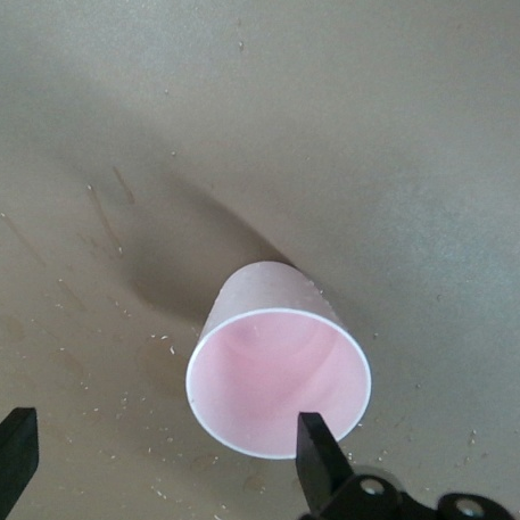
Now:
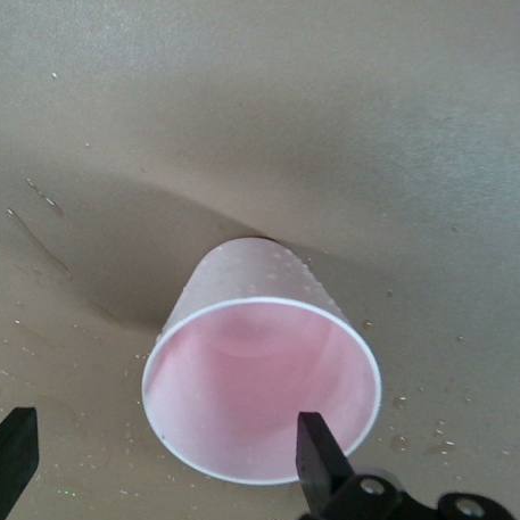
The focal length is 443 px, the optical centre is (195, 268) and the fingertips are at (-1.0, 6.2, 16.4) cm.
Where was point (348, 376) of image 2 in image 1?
[344, 387]
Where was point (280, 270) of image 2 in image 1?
[313, 295]
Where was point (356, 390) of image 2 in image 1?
[348, 399]
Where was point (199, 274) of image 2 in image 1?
[243, 282]
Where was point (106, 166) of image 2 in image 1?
[183, 174]
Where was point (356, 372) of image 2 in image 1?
[352, 386]
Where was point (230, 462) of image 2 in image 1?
[234, 435]
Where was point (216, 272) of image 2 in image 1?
[261, 284]
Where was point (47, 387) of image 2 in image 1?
[67, 343]
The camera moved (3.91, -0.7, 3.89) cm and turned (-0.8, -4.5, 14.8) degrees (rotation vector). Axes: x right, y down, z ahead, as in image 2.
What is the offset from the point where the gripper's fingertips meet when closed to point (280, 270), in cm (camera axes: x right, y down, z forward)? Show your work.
In image 1: (313, 295)
Lens distortion: small
Corrected for the turn = (313, 295) rotated by (0.8, 4.5, -14.8) degrees = (353, 253)
Parallax in x = 353 - 280 = 73 px
Pixels from centre = 353 - 195 = 158 px
Depth = (focal length × move right - pixels from centre × move ahead) / parallax = (443 × 3.91 - 158 × 3.89) / 73 = (1732.13 - 614.62) / 73 = 1117.51 / 73 = 15.3 cm
Right of the camera = (x - centre x) × depth / focal length = (280 - 195) × 15.3 / 443 = 2.9 cm
Down from the camera = (y - centre y) × depth / focal length = (270 - 268) × 15.3 / 443 = 0.1 cm
Offset = (right, down, depth) - fingertips = (2.9, 0.1, 15.3) - (-1.0, 6.2, 16.4) = (3.9, -6.1, -1.1) cm
Between the fingers? no
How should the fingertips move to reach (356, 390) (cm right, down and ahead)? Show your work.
In image 1: (348, 399)
Lens distortion: small
Corrected for the turn = (348, 399) rotated by (0.8, 4.5, -14.8) degrees = (416, 347)
Parallax in x = 416 - 356 = 60 px
Pixels from centre = 416 - 195 = 221 px
Depth = (focal length × move right - pixels from centre × move ahead) / parallax = (443 × 3.91 - 221 × 3.89) / 60 = (1732.13 - 859.69) / 60 = 872.44 / 60 = 14.5 cm
Right of the camera = (x - centre x) × depth / focal length = (356 - 195) × 14.5 / 443 = 5.3 cm
Down from the camera = (y - centre y) × depth / focal length = (390 - 268) × 14.5 / 443 = 4.0 cm
Offset = (right, down, depth) - fingertips = (5.3, 4.0, 14.5) - (-1.0, 6.2, 16.4) = (6.3, -2.2, -1.9) cm
Between the fingers? no
